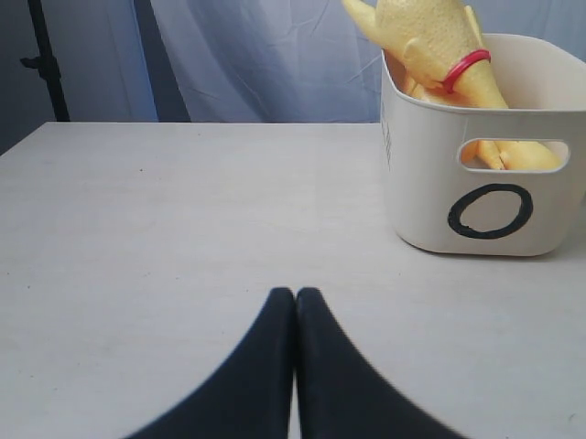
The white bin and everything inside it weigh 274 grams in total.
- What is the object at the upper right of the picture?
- A white bin holding yellow plush toys
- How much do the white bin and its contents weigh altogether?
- The bin and its contents weigh 274 grams altogether.
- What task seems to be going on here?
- A gripper seems to be getting ready to move soft toys into or out of a bin.
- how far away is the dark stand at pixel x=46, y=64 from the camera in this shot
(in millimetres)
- approximately 796 mm
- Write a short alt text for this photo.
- A dark gripper points across a pale tabletop toward a white bin filled with yellow soft toys.
